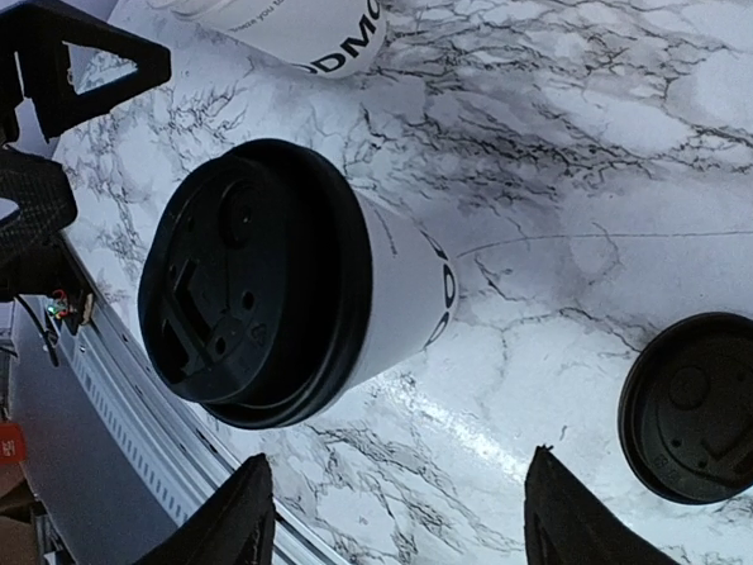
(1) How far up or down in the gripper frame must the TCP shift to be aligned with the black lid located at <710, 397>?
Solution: 2.6 cm down.
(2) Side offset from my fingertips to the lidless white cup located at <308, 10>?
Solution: 4.3 cm left.
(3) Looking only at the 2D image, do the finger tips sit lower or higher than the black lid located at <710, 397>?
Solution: Lower.
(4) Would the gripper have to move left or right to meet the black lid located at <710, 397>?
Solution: Right.
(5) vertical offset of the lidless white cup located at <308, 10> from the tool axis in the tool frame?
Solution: 11.3 cm up.
